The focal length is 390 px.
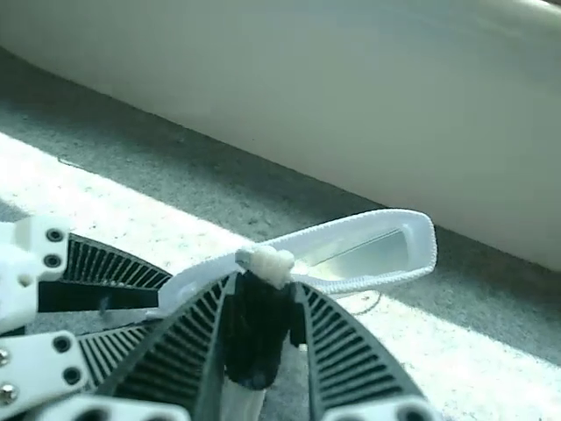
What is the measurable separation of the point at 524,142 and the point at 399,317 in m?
0.250

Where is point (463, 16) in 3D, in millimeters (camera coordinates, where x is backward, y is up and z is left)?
(-405, 199, -176)

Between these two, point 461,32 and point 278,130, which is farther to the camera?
point 278,130

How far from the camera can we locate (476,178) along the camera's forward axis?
19.33 inches

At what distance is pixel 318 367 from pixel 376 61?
43.2 cm

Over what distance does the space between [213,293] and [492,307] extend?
0.415 m

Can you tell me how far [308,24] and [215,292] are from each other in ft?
1.369

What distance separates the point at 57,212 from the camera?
388 millimetres

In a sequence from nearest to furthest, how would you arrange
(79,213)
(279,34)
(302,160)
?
(79,213) → (279,34) → (302,160)

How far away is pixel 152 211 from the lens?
422 mm

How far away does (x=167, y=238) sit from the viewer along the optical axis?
15.64 inches

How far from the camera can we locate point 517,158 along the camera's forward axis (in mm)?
464

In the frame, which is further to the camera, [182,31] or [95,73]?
[95,73]

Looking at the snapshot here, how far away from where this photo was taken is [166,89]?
0.568m

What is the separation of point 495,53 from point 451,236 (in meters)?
0.230

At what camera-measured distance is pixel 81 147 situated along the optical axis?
0.479m

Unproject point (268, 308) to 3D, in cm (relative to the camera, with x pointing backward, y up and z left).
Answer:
(-12.4, -3.1, 0.7)

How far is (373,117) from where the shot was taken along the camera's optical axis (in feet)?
1.612

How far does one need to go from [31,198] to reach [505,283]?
1.755ft

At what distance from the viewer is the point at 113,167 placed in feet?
1.528

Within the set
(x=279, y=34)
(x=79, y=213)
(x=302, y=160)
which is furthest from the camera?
(x=302, y=160)

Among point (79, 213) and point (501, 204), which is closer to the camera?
point (79, 213)

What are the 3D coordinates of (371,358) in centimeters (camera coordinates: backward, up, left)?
(-9.0, -3.3, -1.8)
